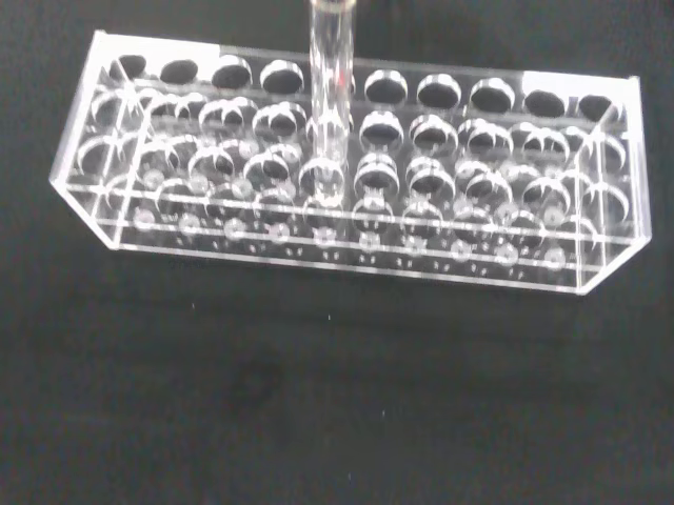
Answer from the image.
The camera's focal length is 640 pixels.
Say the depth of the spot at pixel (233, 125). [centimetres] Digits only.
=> 32.5
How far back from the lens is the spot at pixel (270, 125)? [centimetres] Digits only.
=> 32.8
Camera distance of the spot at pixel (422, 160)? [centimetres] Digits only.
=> 31.4
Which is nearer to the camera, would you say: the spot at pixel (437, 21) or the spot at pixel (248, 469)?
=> spot at pixel (248, 469)
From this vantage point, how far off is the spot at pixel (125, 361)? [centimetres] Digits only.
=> 31.7
